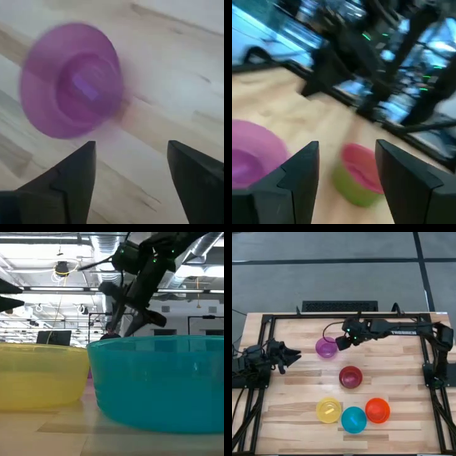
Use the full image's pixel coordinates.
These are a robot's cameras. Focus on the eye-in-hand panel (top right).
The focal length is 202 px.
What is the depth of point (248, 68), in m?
0.57
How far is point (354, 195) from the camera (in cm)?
33.0
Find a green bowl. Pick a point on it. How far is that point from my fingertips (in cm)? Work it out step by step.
Where the fingertips would meet: at (346, 149), depth: about 11.0 cm
Green bowl: at (352, 188), depth: about 32.8 cm
Forward = object depth - fingertip depth = 32.8 - 11.0 = 21.8 cm
Right of the fingertips: about 3.0 cm
Down from the fingertips: about 10.2 cm
Total distance = sqrt(forward^2 + right^2 + down^2) = sqrt(21.8^2 + 3.0^2 + 10.2^2) = 24.3 cm
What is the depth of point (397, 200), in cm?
7.9
